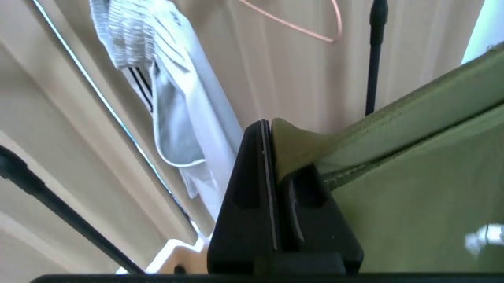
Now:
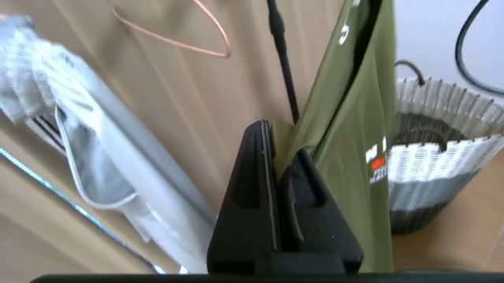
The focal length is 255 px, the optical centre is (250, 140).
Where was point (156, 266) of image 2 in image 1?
[191, 220]
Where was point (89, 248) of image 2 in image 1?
[144, 190]
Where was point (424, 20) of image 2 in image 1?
out of view
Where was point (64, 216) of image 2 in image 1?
[130, 158]
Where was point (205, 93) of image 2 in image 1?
[279, 74]
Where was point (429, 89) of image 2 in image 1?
out of view
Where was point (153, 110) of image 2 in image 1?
[227, 80]
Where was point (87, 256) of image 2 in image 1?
[141, 197]
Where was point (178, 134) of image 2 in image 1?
[243, 109]
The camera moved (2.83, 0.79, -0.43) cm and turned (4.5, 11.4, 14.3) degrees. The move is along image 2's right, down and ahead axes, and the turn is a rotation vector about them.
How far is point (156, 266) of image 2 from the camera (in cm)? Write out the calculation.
In image 1: (191, 220)
Lens distortion: small
With the camera's turn undone = (191, 220) rotated by (-4.5, -11.4, -14.3) degrees = (159, 268)
Parallax in x = 159 - 156 = 3 px, too small to triangulate
Depth by eye ≈ 86.1 cm
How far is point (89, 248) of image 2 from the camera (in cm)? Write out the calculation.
In image 1: (144, 190)
Lens distortion: small
With the camera's turn undone = (144, 190) rotated by (-4.5, -11.4, -14.3) degrees = (96, 253)
Parallax in x = 96 - 89 = 7 px, too small to triangulate
Depth by eye ≈ 68.5 cm
